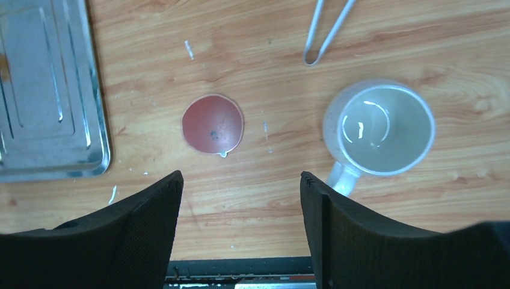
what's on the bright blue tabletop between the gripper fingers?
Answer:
The tabletop is brown wood, not blue.
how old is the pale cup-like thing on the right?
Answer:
Can't tell its age from the photo.
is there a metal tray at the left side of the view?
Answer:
Yes, a grey metal tray is partly visible on the left.
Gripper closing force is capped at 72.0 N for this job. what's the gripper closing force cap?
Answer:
The closing force cap is 72.0 N.
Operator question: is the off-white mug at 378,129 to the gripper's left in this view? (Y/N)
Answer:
N.
